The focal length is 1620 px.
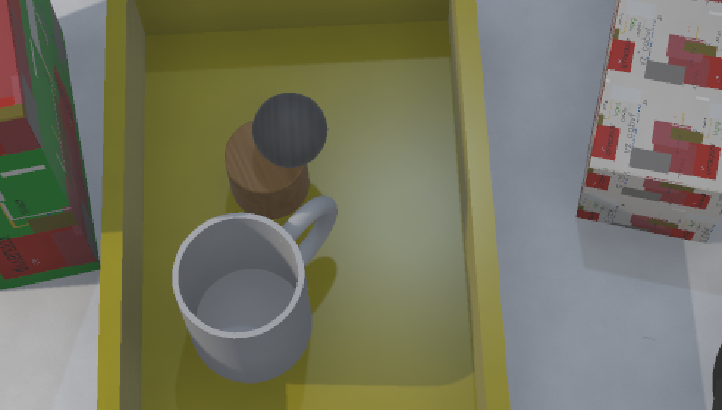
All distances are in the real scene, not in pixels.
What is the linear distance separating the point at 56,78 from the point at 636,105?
308 mm

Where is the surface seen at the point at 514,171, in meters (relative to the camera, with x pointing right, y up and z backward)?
(0.086, 0.019, -0.915)

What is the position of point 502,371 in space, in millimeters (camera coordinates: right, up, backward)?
(68, -80, -795)

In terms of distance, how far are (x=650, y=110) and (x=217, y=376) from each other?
26.8 centimetres

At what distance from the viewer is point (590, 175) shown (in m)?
0.847

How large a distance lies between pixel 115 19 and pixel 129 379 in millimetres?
195

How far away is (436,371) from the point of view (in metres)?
0.870

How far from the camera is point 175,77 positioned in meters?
0.938

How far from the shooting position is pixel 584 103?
930 mm

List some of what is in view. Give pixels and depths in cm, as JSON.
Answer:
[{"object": "box", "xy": [683, 27], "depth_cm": 86.6}, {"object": "cylinder", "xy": [263, 178], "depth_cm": 86.9}]

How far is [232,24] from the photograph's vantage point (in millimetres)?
941

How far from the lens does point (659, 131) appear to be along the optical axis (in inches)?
33.23

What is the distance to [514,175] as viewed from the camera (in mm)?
914

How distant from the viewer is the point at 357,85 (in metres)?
0.934
